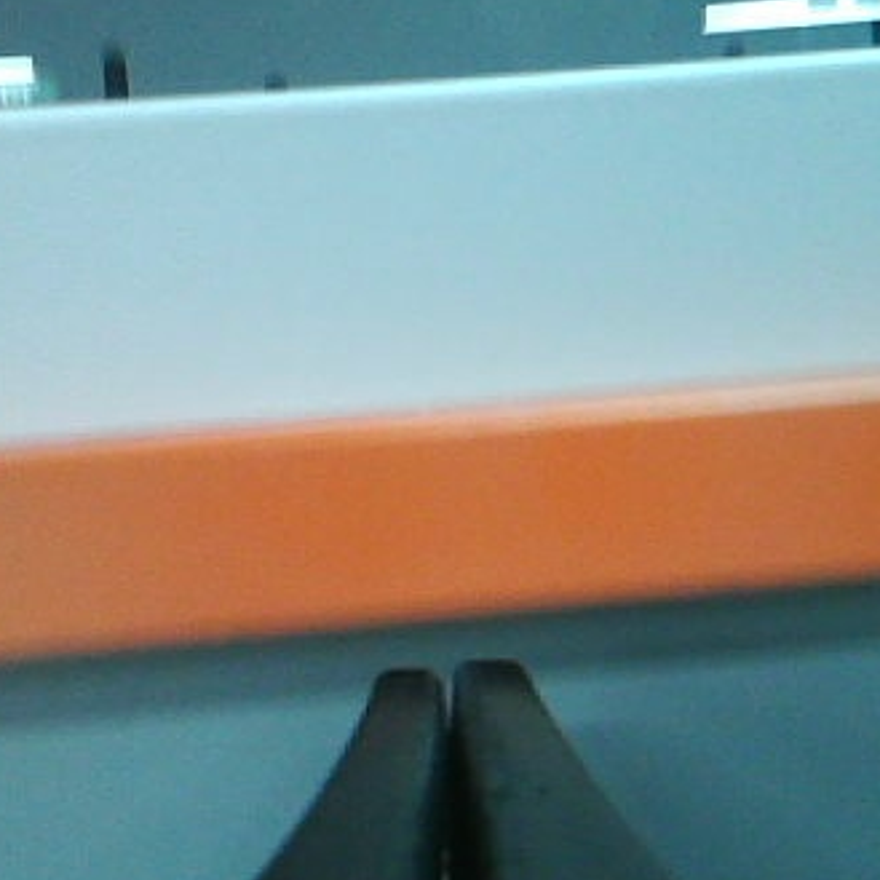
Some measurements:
Operator: Work out how far the gripper fingertips are from the orange bar located at column 480, row 509.
Robot: 4.2 centimeters.
